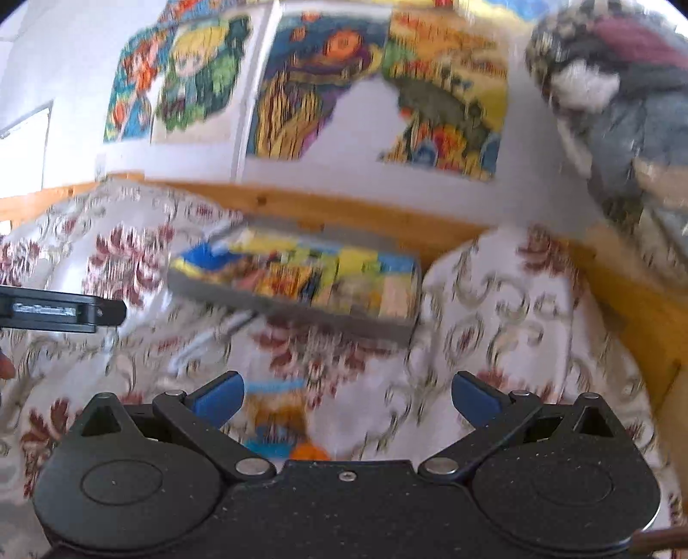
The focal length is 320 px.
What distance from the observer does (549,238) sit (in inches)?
16.41

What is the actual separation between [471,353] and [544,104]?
1.893ft

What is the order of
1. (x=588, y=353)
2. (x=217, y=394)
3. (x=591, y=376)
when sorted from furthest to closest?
(x=588, y=353) > (x=591, y=376) > (x=217, y=394)

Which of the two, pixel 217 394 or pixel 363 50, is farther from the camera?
pixel 363 50

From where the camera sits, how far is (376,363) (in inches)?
13.83

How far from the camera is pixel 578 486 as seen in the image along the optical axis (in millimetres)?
41

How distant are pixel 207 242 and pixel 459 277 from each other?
16.25 inches

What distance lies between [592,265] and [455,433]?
475 mm

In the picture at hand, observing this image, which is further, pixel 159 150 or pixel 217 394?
pixel 159 150

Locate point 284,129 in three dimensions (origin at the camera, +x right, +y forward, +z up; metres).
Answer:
(-0.137, 0.617, 0.360)

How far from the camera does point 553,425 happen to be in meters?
0.071

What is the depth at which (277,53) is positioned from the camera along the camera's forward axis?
21.95 inches

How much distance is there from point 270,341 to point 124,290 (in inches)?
9.67

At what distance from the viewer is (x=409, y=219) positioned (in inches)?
22.40

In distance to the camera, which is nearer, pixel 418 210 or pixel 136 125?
pixel 418 210

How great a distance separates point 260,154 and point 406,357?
548 millimetres

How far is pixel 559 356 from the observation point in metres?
0.237

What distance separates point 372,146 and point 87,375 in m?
0.629

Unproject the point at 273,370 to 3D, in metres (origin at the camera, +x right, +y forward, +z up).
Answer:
(-0.084, 0.344, -0.083)

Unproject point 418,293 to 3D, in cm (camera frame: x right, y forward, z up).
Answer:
(9.7, 43.9, 0.4)

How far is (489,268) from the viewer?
1.363 ft

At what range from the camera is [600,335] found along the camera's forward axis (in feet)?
1.016

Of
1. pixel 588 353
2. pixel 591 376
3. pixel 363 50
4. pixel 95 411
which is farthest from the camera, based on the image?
pixel 363 50
